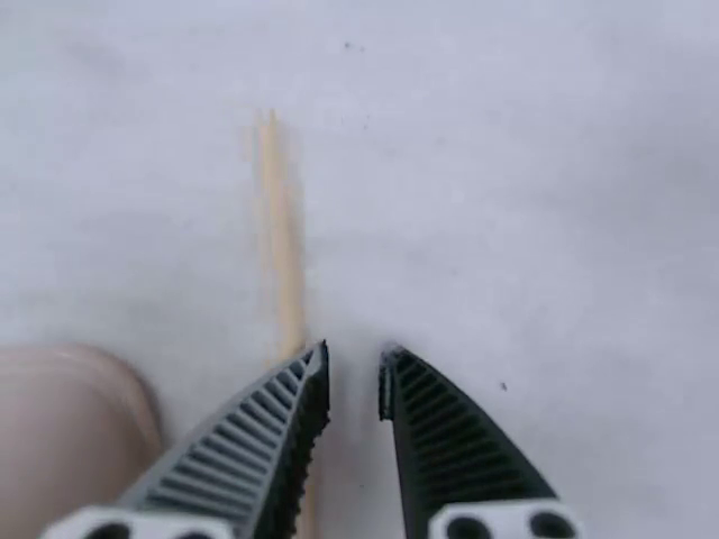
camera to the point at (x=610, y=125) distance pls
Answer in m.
Roughly 0.118 m
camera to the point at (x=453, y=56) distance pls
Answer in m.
Roughly 0.113 m
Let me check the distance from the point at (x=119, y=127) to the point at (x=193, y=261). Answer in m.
Roughly 0.037 m
